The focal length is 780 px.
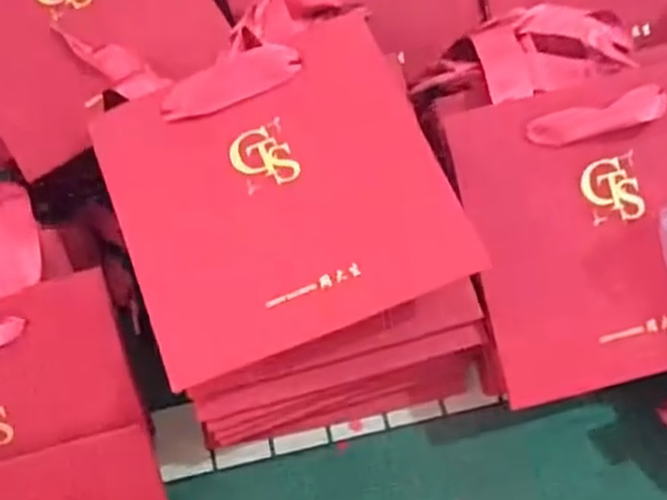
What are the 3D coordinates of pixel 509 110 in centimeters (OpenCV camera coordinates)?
(8.1, -6.4, 36.5)

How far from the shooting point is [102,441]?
0.353 metres

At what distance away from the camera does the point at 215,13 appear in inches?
16.98

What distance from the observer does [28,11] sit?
1.390 feet

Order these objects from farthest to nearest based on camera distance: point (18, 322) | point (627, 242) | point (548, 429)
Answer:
point (548, 429) > point (627, 242) > point (18, 322)

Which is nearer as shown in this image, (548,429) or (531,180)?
(531,180)

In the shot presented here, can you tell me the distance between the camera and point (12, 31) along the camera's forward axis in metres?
0.421

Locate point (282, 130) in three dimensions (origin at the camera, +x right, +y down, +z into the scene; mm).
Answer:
(-23, -55, 353)

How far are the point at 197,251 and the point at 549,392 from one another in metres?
0.175

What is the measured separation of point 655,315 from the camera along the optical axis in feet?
1.226

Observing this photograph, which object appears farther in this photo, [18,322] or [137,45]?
[137,45]

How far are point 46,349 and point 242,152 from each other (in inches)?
4.95

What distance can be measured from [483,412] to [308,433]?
9.3 centimetres

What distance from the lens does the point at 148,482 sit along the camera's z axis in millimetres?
362

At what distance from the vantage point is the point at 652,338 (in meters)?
0.373

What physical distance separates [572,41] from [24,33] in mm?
289

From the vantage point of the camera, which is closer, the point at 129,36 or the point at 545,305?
the point at 545,305

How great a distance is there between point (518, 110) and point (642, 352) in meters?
0.128

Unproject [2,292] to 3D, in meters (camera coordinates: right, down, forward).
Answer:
(-0.147, 0.019, 0.336)

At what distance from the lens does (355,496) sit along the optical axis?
0.399 meters

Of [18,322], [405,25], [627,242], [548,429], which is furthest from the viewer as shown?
[405,25]

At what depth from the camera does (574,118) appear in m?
0.366

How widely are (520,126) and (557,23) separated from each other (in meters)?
0.066
